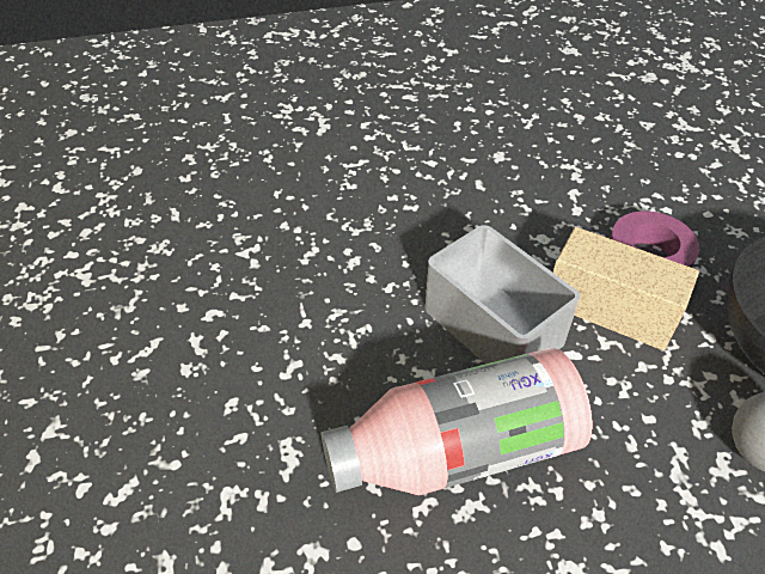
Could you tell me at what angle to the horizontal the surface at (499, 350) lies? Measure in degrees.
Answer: 90
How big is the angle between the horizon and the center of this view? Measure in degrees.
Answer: 49
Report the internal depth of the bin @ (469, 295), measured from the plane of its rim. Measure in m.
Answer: 0.040
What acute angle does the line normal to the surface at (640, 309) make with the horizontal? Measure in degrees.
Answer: 0
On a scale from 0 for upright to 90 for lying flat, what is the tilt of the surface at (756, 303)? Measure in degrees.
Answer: 43
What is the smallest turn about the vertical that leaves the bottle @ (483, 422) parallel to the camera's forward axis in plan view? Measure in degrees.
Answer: 73
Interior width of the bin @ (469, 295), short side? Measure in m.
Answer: 0.046
